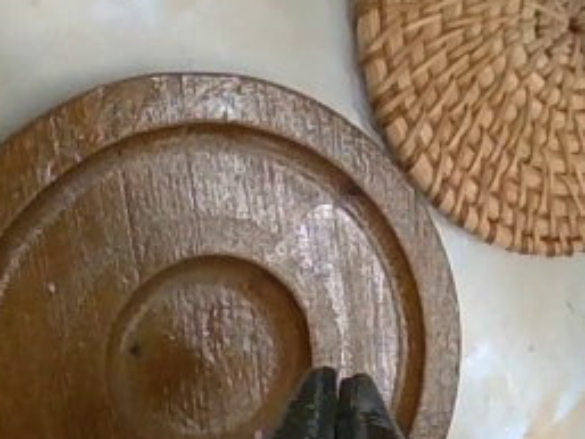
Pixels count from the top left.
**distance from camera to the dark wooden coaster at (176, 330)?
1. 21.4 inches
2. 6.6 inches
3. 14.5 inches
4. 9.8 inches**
2.

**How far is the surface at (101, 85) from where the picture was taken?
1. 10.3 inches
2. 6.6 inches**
2.

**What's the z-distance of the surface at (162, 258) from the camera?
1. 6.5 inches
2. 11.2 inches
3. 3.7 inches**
1.

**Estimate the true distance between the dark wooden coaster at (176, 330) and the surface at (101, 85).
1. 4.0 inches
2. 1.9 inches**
2.

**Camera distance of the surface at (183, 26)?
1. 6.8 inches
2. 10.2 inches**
1.

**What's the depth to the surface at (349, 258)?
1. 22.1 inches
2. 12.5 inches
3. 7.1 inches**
3.

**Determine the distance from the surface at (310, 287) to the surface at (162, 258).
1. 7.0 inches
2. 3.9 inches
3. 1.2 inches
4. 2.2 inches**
3.

